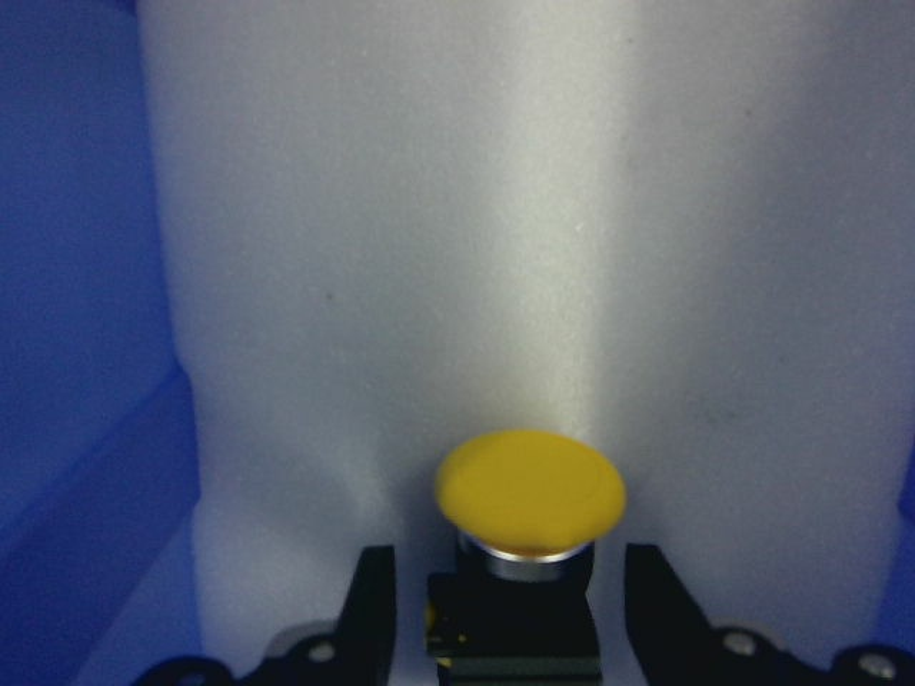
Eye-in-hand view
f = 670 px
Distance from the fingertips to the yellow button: one inch.
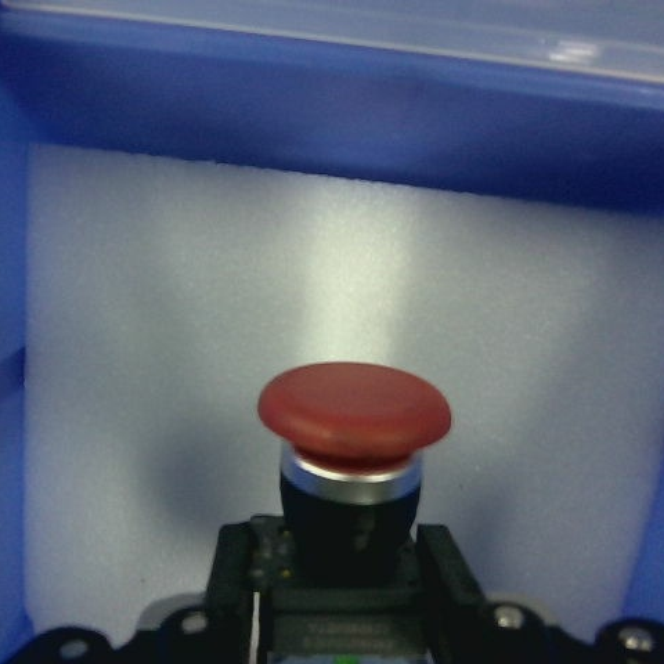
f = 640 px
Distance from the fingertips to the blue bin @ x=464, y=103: four inches.
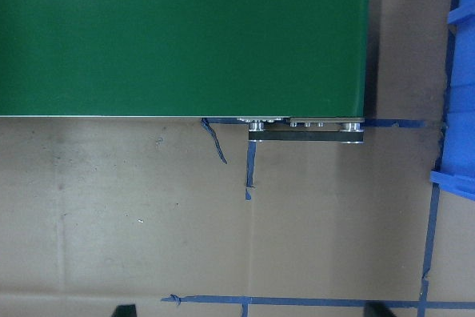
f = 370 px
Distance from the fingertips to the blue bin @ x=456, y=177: fourteen inches.
